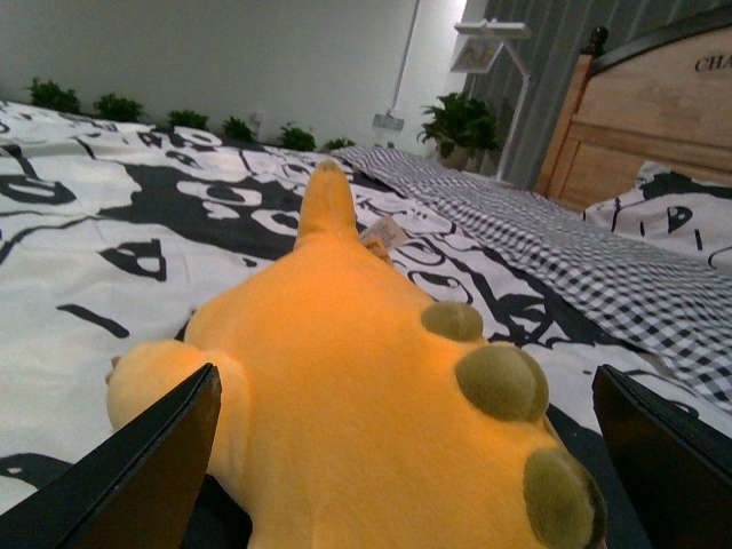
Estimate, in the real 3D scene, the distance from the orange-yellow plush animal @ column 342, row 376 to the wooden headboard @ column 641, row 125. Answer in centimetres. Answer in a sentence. The wooden headboard @ column 641, row 125 lies at a distance from the orange-yellow plush animal @ column 342, row 376 of about 171.7 cm.
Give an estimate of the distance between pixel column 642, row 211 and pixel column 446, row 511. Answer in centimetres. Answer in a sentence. Going straight from pixel column 642, row 211 to pixel column 446, row 511 covers 131.6 cm.
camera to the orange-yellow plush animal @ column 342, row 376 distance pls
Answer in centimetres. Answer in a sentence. The orange-yellow plush animal @ column 342, row 376 has a depth from the camera of 13.6 cm.
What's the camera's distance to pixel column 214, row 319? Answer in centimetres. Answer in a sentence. Pixel column 214, row 319 is at a depth of 20.4 cm.
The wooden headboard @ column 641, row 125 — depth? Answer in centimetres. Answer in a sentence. The distance from the camera to the wooden headboard @ column 641, row 125 is 148.6 cm.
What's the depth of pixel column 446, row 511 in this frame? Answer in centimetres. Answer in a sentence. The distance from the camera to pixel column 446, row 511 is 10.1 cm.
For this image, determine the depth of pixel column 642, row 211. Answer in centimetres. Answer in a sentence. As far as I can tell, pixel column 642, row 211 is 118.5 cm from the camera.
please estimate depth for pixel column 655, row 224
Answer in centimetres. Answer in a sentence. In this image, the depth of pixel column 655, row 224 is roughly 113.6 cm.
